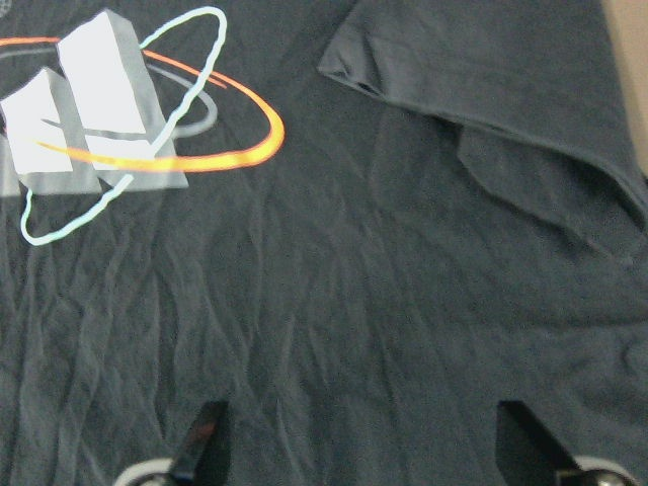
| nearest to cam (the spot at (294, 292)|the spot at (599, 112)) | The spot at (599, 112). |
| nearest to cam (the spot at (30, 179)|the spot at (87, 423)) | The spot at (87, 423). |
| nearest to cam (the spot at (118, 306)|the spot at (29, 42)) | The spot at (118, 306). |
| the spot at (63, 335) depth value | 24.2 cm. |
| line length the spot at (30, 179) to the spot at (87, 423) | 14.2 cm. |
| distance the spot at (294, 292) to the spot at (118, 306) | 9.3 cm. |
